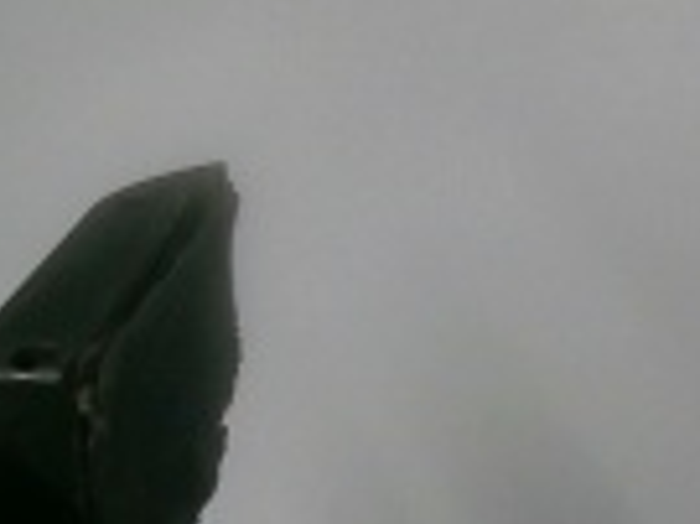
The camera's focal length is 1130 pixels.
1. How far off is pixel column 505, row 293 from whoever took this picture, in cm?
Somewhere near 22.2 cm.
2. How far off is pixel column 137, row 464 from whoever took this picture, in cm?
Somewhere near 7.9 cm.
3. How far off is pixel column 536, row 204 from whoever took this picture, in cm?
Somewhere near 23.3 cm.
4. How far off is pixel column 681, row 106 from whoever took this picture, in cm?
Somewhere near 24.0 cm.
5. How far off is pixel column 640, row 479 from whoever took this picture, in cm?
Somewhere near 19.4 cm.
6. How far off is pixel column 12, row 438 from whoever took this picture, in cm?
Somewhere near 7.3 cm.
